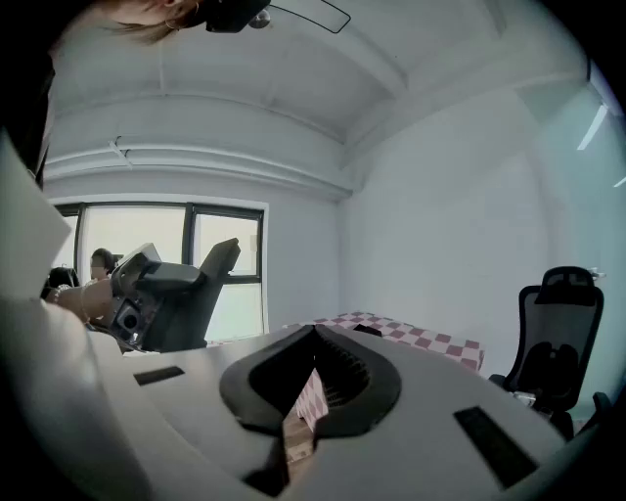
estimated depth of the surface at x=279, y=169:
142 cm
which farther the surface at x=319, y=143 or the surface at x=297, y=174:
the surface at x=319, y=143
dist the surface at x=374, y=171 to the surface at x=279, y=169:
108 cm
